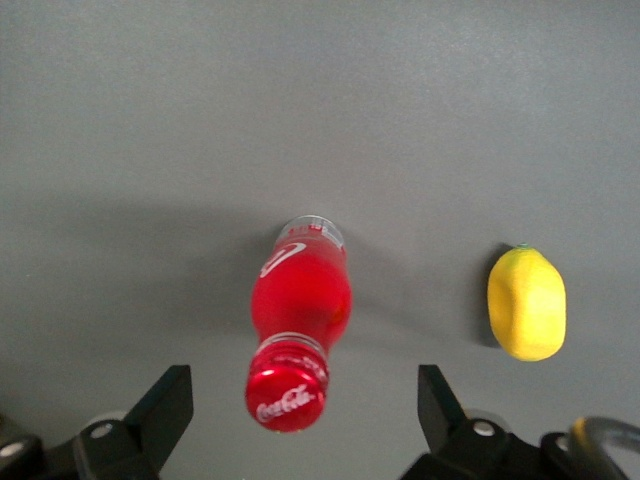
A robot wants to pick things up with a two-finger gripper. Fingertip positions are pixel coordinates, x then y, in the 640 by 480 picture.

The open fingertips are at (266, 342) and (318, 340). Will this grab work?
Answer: No

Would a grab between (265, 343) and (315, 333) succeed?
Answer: No

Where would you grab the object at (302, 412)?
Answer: [[238, 342], [346, 340]]

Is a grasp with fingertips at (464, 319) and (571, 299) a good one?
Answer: Yes

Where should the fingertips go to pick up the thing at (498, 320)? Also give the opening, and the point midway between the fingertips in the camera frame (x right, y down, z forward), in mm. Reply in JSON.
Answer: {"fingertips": [[467, 324], [572, 273]], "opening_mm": 85, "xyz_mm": [146, 44, 288]}

